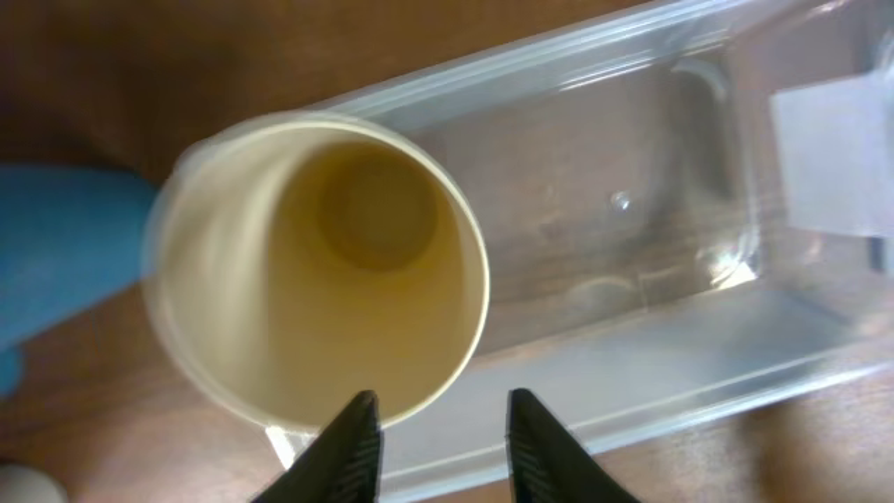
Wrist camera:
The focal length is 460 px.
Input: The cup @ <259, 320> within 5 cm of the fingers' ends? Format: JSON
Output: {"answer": false}
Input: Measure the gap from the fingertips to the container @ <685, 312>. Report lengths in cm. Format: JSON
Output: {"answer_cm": 26.2}
